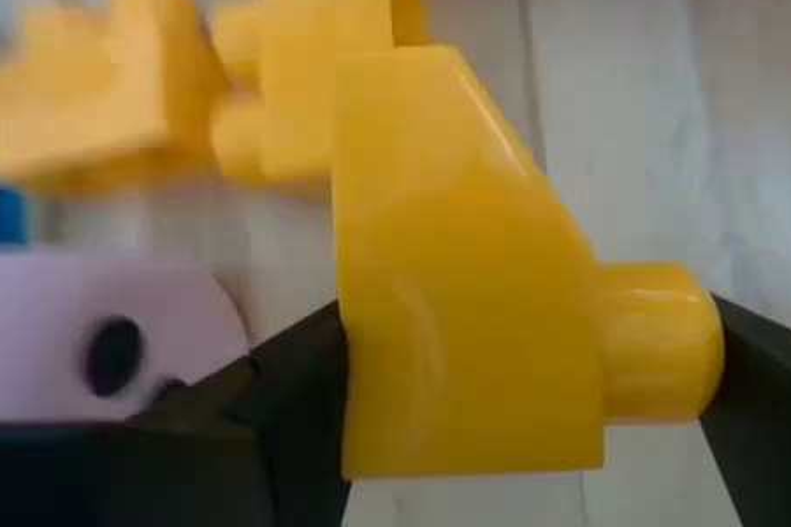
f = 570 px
**Question:** Find the left/right offset of the yellow brick at 466,332 relative to the tips of the gripper. In cm, please.
**Answer:** Left by 1.2 cm

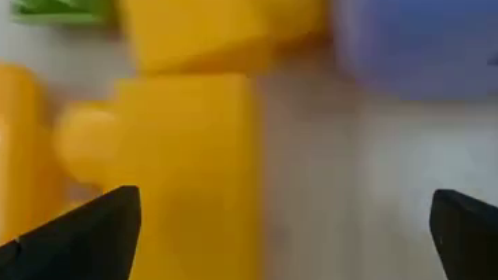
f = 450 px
**Question:** Find the left/right offset of the yellow brick at 192,183 relative to the tips of the gripper. In cm, please.
**Answer:** Left by 2.4 cm

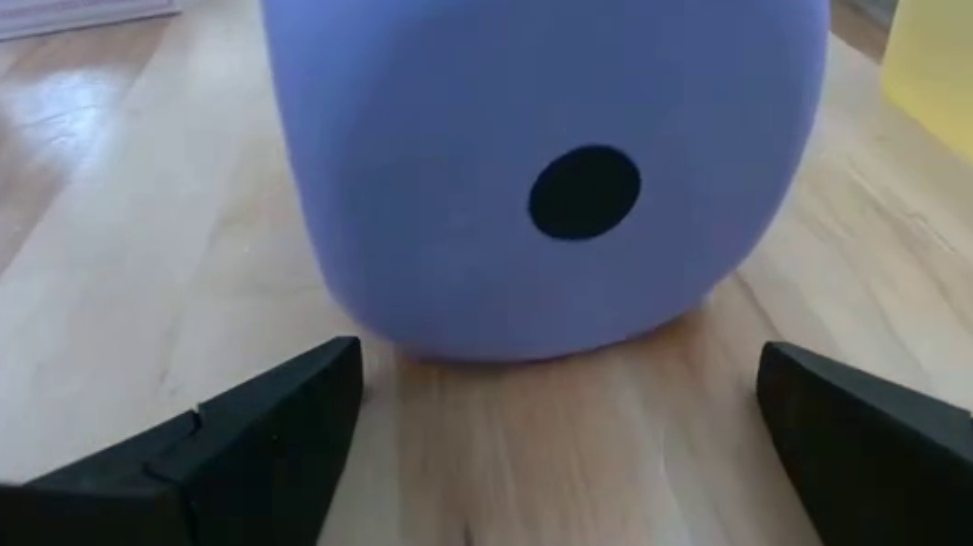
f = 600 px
**Question:** Find the left/right offset of the die relative to the tips of the gripper. In cm, please.
**Answer:** Left by 0.6 cm

